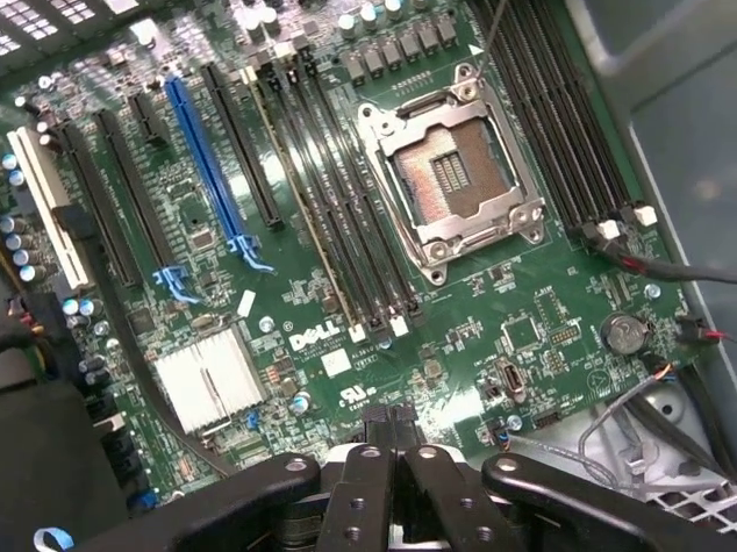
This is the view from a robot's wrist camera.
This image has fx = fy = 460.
Estimate how far from the lens point (693, 186) is. Round it.
Answer: I'd estimate 21 cm.
Estimate how far from the lens the empty CPU socket at (449, 171) is. Round it.
Answer: I'd estimate 24 cm.
Estimate how far from the lens point (280, 235) is. Round it.
Answer: I'd estimate 24 cm.
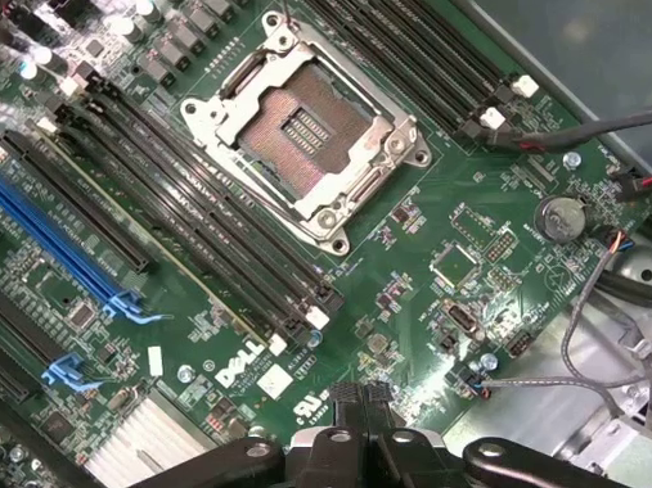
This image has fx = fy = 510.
Estimate how far from the lens the empty CPU socket at (298, 126) is. Round it.
Answer: I'd estimate 24 cm.
Estimate how far from the lens point (611, 158) is. Round it.
Answer: I'd estimate 23 cm.
Estimate how far from the lens point (226, 486) is. Round it.
Answer: I'd estimate 9 cm.
